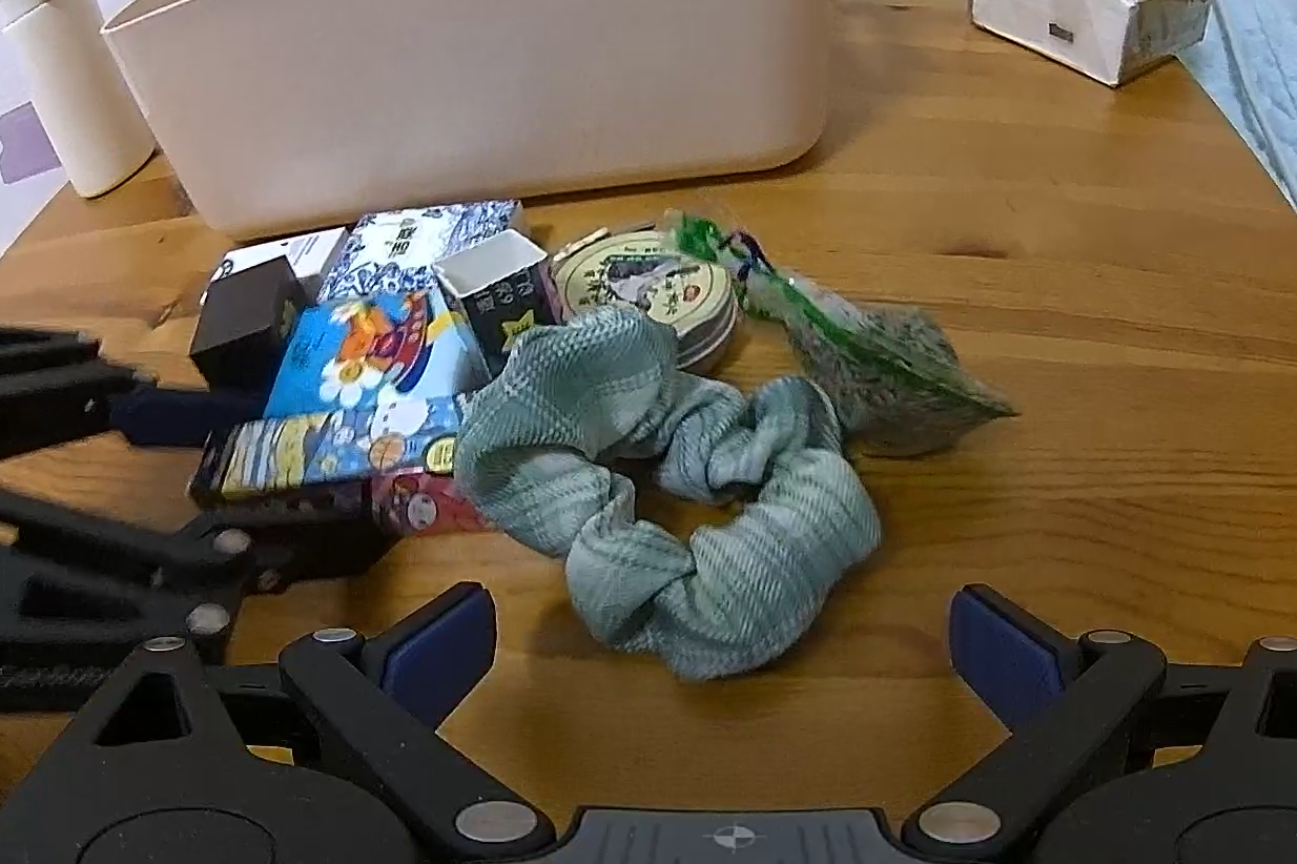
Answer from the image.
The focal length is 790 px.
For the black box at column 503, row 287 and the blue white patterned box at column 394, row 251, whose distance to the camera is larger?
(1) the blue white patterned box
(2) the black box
1

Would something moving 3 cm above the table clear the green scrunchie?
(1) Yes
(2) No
2

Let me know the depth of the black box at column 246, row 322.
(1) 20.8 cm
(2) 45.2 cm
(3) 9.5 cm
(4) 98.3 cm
1

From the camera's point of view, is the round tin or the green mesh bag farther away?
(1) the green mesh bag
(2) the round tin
2

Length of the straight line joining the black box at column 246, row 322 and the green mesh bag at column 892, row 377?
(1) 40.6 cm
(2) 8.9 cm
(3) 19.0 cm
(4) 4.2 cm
3

